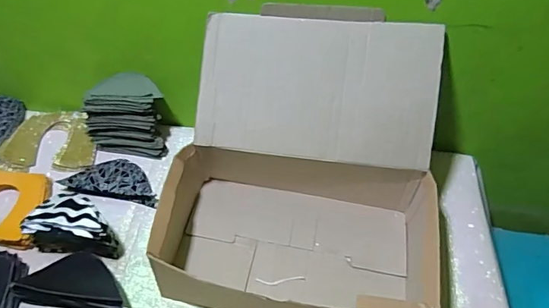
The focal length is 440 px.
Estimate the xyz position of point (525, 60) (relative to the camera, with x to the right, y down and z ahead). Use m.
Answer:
(0.329, -0.126, 0.623)

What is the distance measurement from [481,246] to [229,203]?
1.151 feet

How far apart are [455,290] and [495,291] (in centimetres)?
4.5

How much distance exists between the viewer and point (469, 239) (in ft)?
2.098

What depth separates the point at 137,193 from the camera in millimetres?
655

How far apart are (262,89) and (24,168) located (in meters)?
0.432

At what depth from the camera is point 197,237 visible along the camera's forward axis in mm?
637

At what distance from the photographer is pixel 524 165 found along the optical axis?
2.455 feet

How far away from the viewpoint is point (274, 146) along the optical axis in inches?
24.23

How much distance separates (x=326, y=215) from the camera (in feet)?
2.192

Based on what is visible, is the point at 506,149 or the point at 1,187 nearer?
the point at 1,187

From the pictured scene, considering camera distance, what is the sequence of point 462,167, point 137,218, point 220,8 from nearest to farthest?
1. point 220,8
2. point 137,218
3. point 462,167

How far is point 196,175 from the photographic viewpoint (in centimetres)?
68.6

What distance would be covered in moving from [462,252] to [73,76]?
660 millimetres

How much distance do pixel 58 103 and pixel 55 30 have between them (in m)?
0.181

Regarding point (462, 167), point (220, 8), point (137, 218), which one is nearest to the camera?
point (220, 8)

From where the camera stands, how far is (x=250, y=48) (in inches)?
24.02

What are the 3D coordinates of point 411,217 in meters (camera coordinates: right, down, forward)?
(0.193, 0.090, 0.662)

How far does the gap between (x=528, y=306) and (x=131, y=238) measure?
2.003 ft

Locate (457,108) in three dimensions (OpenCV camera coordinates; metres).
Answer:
(0.267, -0.069, 0.685)

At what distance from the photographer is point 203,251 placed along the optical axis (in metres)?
0.622

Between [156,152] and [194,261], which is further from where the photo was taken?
[156,152]
